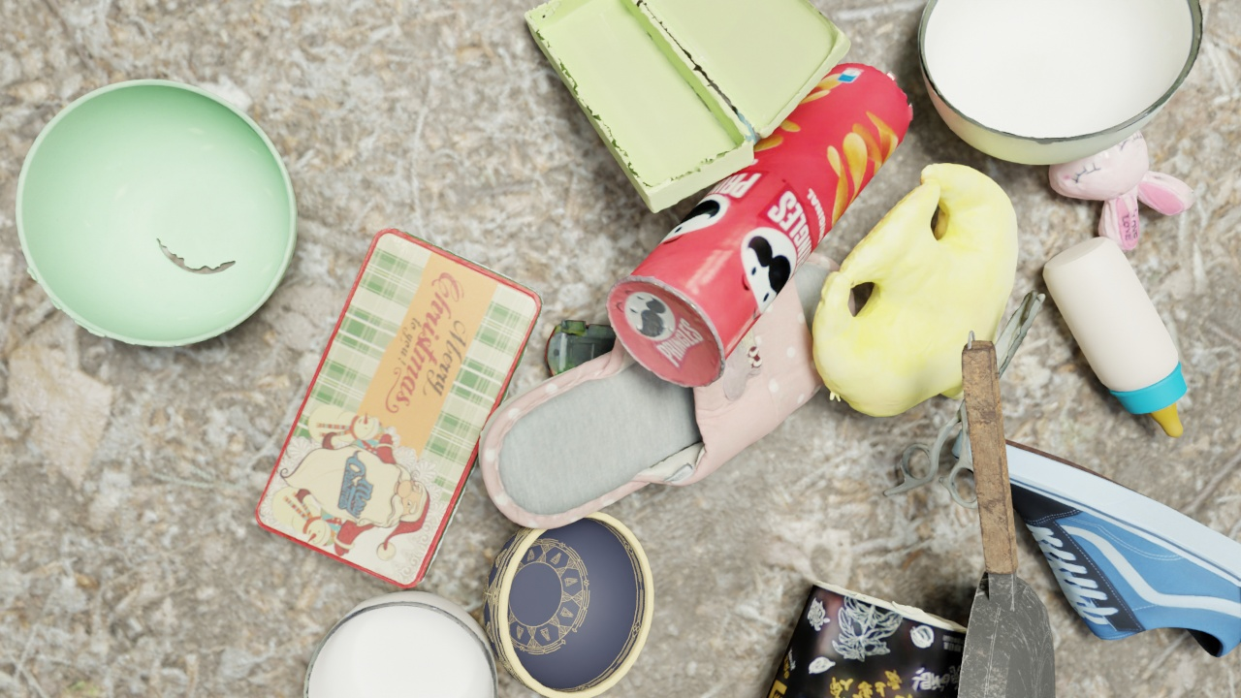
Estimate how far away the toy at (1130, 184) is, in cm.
59.2
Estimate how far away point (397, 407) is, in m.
0.537
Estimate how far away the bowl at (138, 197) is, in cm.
53.1
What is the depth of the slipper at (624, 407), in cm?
53.9
